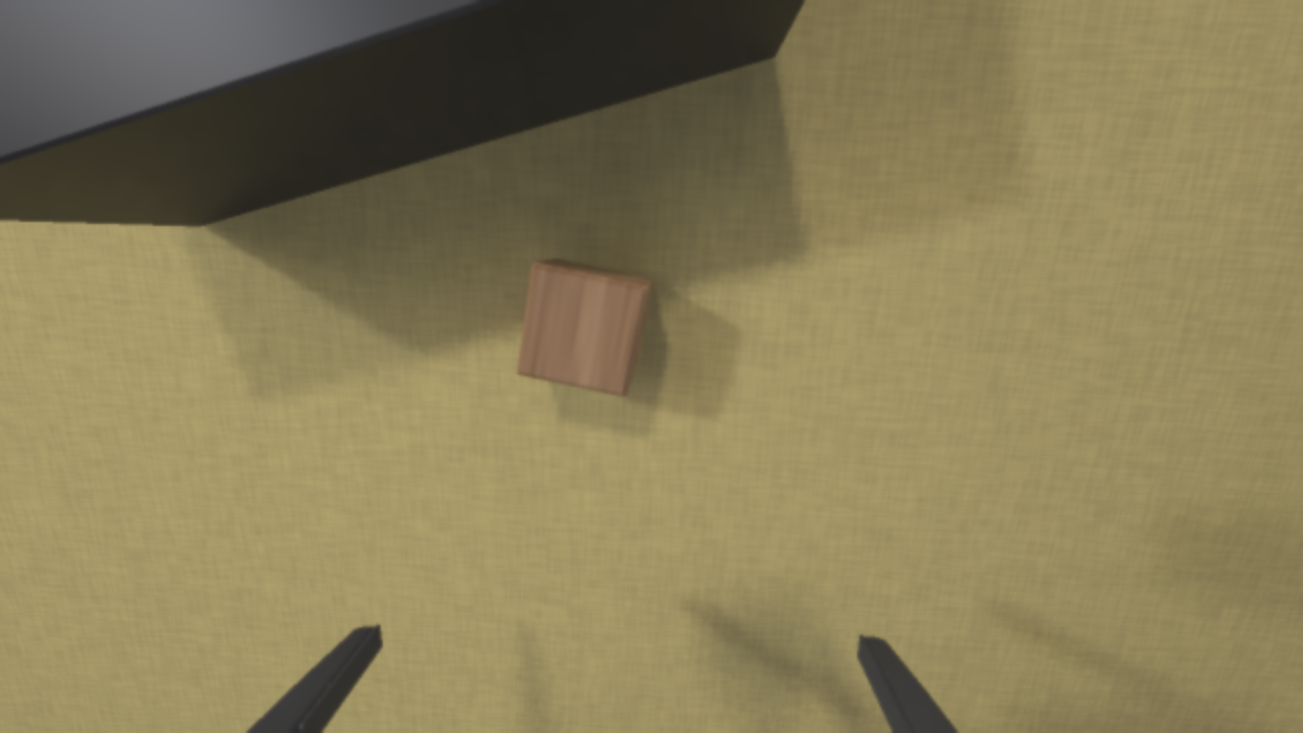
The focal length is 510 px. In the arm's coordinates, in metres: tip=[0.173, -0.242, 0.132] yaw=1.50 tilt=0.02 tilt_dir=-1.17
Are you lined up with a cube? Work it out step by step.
Cube: pixel (583, 326)
Going straight down, the gripper lands at: (639, 488)
Gap right in the image ≈ -0.012 m
Gap up in the image ≈ 0.062 m
Image right, in the arm's axes = (cos(yaw), sin(yaw)) = (cos(1.50), sin(1.50)) = (0.071, 0.997)
Image up, in the arm's axes = (-sin(yaw), cos(yaw)) = (-0.997, 0.071)
Move = gap right · image right + gap up · image up = -0.012 · (0.071, 0.997) + 0.062 · (-0.997, 0.071) = (-0.063, -0.008) m
Target = tip + move = (0.173, -0.242) + (-0.063, -0.008) = (0.110, -0.250) m
Distance to move = √((-0.063)² + (-0.008)²) = 0.064 m
Lined up (within 0.02 m)? 0.064 ≥ 0.02, so no
